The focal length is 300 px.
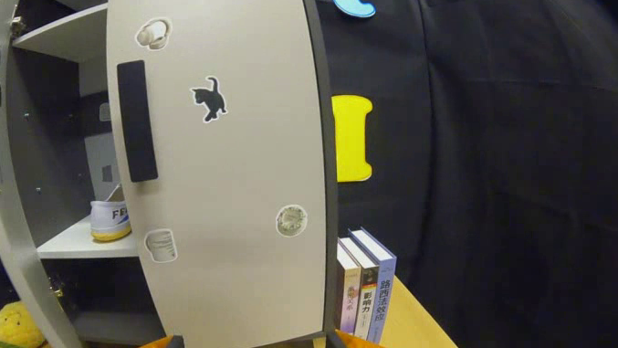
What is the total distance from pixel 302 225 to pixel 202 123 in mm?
194

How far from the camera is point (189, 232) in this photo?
12.80 inches

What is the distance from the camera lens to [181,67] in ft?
0.965

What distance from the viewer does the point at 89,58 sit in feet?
1.663

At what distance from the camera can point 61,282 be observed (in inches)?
13.99

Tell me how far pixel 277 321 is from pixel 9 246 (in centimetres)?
45.2

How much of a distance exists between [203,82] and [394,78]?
2.604 ft

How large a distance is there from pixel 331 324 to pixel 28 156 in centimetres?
63.7

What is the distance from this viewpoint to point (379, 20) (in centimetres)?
88.8

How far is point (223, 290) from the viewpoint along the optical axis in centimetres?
35.3

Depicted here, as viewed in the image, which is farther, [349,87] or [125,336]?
[349,87]

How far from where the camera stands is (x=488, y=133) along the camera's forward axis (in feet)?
2.575

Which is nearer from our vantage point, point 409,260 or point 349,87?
point 349,87

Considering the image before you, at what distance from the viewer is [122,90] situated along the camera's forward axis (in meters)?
0.262

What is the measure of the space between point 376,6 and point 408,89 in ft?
1.204

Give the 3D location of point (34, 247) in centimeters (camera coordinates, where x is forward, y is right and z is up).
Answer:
(30.6, -45.0, -12.4)

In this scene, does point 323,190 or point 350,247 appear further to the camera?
point 350,247

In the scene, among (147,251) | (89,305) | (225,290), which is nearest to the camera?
(147,251)

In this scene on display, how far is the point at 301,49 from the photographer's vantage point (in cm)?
34.7

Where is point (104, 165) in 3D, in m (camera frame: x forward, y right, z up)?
(0.577, -0.485, 0.038)

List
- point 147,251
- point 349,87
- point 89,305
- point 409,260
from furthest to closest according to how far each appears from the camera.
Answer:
point 409,260, point 349,87, point 89,305, point 147,251

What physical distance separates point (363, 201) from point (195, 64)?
0.767 meters

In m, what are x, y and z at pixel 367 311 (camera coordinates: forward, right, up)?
(0.508, 0.129, -0.299)
